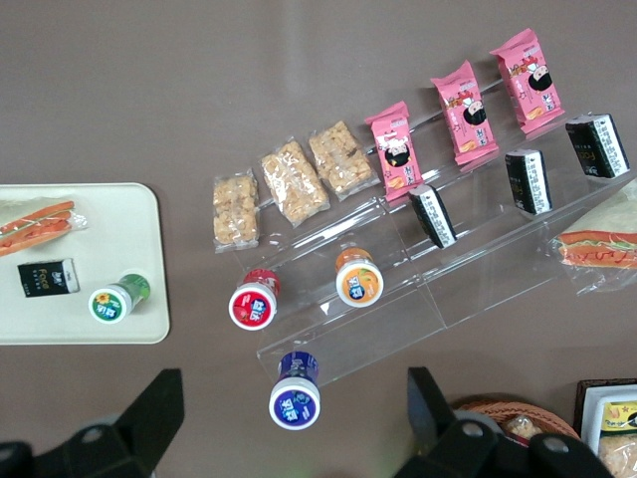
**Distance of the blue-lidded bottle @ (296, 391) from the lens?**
about 40.5 cm

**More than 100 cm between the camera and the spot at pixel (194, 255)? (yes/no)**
no

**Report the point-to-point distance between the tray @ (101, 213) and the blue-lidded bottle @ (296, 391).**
about 42.6 cm

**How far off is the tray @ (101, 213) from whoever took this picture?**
about 59.9 cm

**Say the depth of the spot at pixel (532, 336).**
about 63.8 cm

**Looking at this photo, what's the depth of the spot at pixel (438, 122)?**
about 56.7 cm

